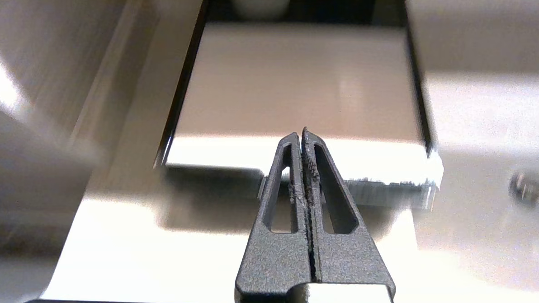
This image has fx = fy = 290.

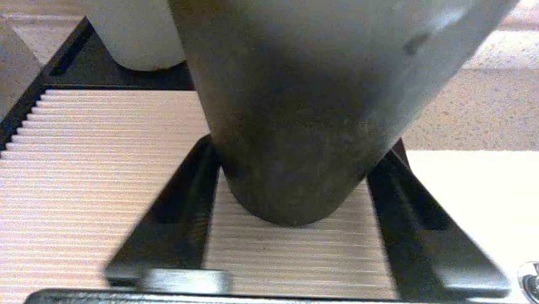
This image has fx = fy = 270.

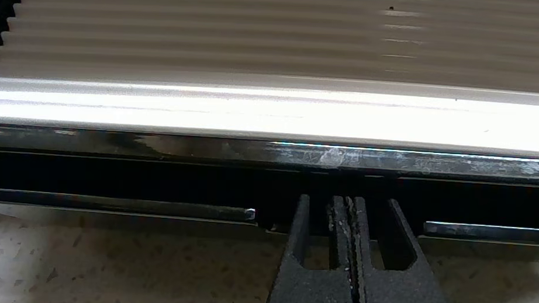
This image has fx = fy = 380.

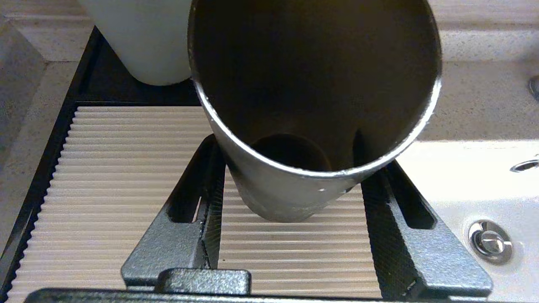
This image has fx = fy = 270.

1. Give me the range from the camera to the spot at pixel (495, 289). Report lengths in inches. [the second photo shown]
3 in.
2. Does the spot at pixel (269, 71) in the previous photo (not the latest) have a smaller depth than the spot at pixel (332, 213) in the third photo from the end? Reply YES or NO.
YES.
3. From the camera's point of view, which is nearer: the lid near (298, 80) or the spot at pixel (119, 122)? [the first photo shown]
The lid near (298, 80).
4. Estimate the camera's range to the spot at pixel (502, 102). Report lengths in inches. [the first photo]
14 in.
